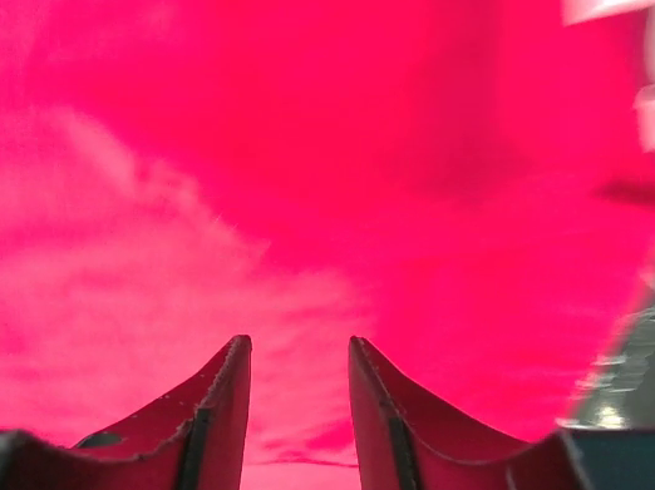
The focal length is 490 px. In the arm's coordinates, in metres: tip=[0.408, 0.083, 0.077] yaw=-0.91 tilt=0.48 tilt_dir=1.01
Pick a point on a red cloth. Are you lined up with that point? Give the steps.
Red cloth: at (157, 168)
Spot straight below the gripper: (326, 266)
Offset right in the image ≈ -0.070 m
Offset up in the image ≈ 0.039 m
Image right, in the arm's axes = (cos(yaw), sin(yaw)) = (cos(-0.91), sin(-0.91)) = (0.614, -0.790)
Image up, in the arm's axes = (-sin(yaw), cos(yaw)) = (0.790, 0.614)
Move = offset right × image right + offset up × image up = -0.070 × (0.614, -0.790) + 0.039 × (0.790, 0.614) = (-0.012, 0.079) m
New position = tip + move = (0.408, 0.083) + (-0.012, 0.079) = (0.396, 0.162) m
Distance to move = √((-0.012)² + 0.079²) = 0.080 m
Lined up (within 0.02 m)? 0.080 ≥ 0.02, so no
